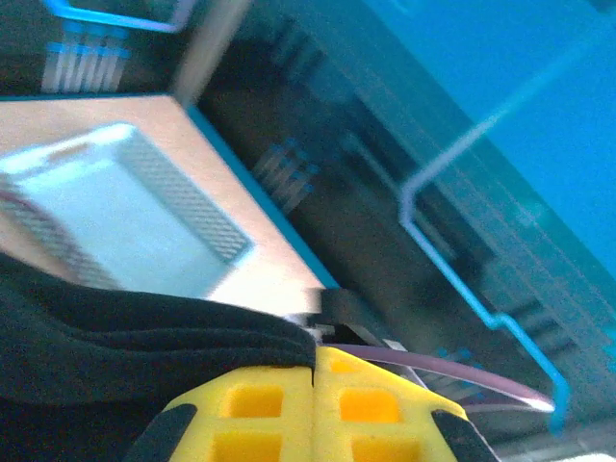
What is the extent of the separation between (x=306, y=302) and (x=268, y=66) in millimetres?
470

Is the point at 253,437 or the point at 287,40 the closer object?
the point at 253,437

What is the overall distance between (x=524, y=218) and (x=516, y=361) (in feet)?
0.884

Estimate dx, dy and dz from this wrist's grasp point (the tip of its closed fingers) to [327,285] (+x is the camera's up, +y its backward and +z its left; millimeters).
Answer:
(-81, -698, -41)

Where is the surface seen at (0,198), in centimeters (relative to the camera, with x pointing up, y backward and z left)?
(4.0, -46.6, 38.7)

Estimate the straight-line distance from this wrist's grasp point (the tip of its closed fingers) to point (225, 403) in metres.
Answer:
0.032

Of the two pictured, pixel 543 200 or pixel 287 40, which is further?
pixel 287 40

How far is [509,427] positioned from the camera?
0.716m

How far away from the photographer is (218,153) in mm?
832

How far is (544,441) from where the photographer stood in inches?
26.63

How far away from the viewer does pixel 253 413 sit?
0.238 feet

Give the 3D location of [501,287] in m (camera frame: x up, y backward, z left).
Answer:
(-0.098, -0.640, -0.334)

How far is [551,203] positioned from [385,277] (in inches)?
12.48

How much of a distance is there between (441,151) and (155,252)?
1.608 ft

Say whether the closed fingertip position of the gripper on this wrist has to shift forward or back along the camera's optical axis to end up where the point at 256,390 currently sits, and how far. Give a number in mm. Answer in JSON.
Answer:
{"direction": "back", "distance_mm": 23}

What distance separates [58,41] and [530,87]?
0.716 metres

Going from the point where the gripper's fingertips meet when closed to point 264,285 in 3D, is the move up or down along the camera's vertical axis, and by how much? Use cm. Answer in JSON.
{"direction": "down", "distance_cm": 6.5}

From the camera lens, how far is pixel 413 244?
0.701m

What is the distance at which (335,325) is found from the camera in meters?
0.224

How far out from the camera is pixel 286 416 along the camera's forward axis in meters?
0.061

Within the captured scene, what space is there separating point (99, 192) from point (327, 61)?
0.448 metres

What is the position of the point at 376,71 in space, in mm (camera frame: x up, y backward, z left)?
(270, -635, -117)

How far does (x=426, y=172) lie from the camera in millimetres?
645

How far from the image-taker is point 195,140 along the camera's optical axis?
31.27 inches

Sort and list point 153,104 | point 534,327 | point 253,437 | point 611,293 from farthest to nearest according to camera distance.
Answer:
1. point 153,104
2. point 534,327
3. point 611,293
4. point 253,437

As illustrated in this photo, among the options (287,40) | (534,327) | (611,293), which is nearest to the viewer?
(611,293)

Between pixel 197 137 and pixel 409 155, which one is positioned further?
pixel 197 137
